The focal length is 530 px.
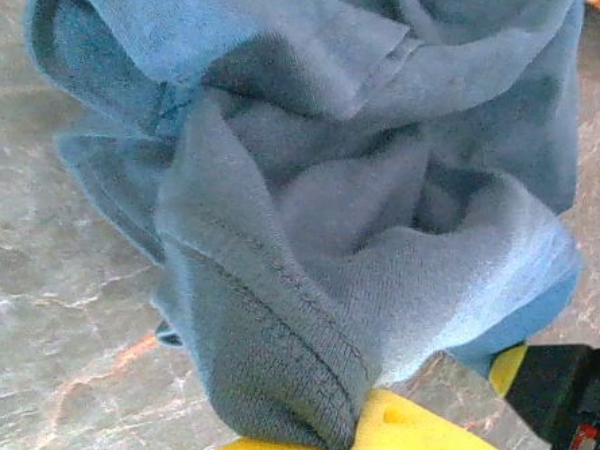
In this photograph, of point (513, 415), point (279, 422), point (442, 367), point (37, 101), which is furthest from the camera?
point (513, 415)

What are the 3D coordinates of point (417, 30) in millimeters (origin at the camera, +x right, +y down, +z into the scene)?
(49, -81, 218)

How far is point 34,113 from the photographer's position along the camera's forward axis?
196 millimetres

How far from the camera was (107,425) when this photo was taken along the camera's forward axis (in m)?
0.220

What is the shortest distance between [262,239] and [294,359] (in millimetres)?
21

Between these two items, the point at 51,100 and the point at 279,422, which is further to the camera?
the point at 51,100

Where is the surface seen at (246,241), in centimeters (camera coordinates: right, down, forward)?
(-0.9, 0.3, 8.9)

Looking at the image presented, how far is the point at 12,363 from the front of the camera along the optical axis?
7.86 inches

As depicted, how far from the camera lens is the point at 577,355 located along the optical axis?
28.0cm

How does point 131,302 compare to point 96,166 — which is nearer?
point 96,166

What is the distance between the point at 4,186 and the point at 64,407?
8.7 cm

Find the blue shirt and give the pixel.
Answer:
(352,174)

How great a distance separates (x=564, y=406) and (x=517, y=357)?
0.042 meters

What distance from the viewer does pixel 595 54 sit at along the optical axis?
1.288 feet

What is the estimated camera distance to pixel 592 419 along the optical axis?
0.252 metres

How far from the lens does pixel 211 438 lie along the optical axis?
247 mm

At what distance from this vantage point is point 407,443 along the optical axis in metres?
0.073

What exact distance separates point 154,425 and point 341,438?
18.0 cm
